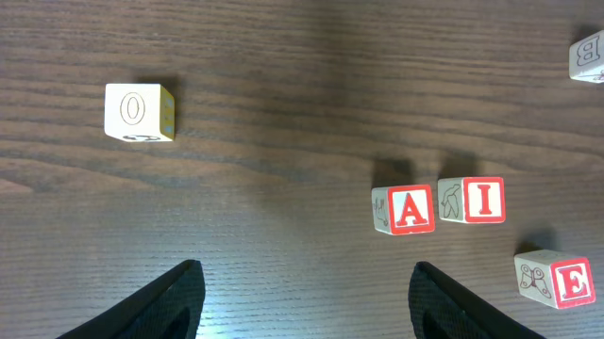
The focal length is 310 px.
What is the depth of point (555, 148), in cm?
24.2
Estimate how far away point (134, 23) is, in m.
0.209
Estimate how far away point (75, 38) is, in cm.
20.4
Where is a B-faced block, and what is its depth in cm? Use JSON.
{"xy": [586, 52], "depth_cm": 23.7}
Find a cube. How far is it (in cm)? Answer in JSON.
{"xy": [403, 208], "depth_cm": 19.1}
